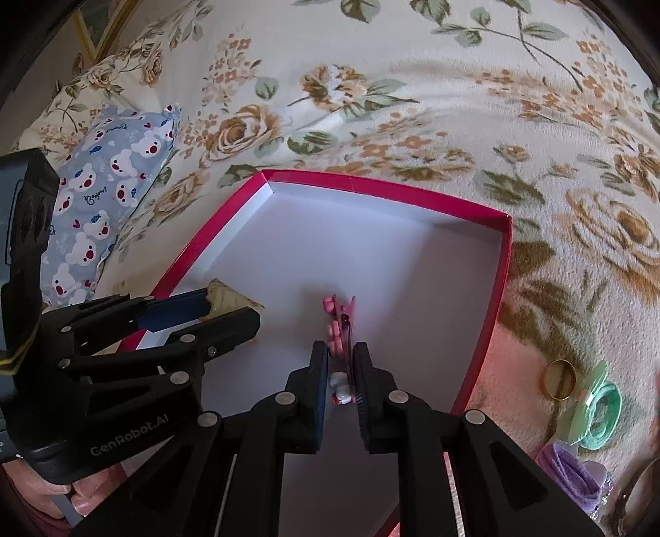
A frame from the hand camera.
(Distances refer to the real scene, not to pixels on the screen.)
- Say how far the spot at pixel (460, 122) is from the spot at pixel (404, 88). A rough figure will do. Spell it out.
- four inches
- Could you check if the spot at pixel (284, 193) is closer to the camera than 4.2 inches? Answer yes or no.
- no
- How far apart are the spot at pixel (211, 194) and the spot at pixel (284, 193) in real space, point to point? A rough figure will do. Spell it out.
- six inches
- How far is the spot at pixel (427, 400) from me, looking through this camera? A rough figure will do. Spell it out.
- four inches
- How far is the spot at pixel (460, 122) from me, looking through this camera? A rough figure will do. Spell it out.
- nine inches
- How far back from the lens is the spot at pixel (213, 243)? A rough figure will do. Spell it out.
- eight inches
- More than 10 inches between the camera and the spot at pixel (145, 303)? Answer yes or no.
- no
